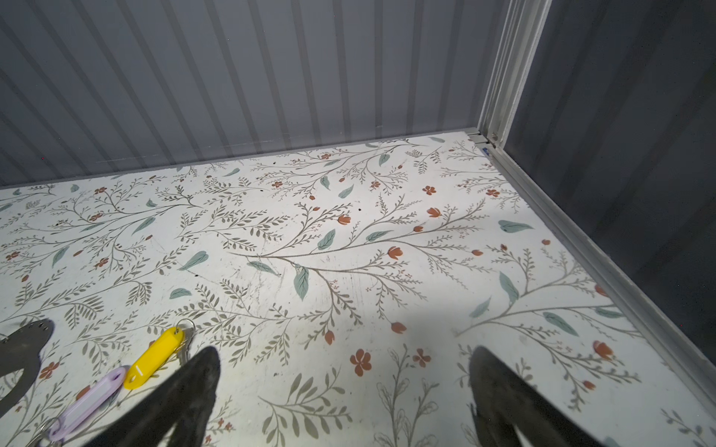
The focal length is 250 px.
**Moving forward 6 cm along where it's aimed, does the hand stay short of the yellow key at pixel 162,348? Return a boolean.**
true

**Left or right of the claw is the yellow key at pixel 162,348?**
left

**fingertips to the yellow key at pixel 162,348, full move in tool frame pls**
15.4 cm left; 9.4 cm down; 7.8 cm forward

